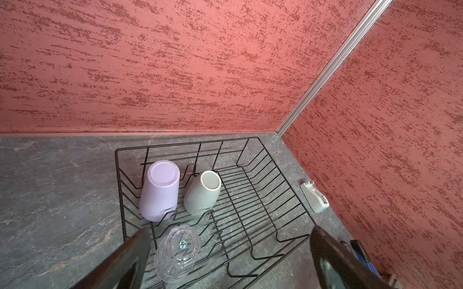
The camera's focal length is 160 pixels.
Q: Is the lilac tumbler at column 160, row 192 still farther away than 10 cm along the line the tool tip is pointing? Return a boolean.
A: true
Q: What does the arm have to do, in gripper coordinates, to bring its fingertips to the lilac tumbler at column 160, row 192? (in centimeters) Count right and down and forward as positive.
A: -13.4, 13.1, 17.6
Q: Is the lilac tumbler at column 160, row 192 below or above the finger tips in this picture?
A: above
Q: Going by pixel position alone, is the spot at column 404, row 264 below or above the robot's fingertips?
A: below
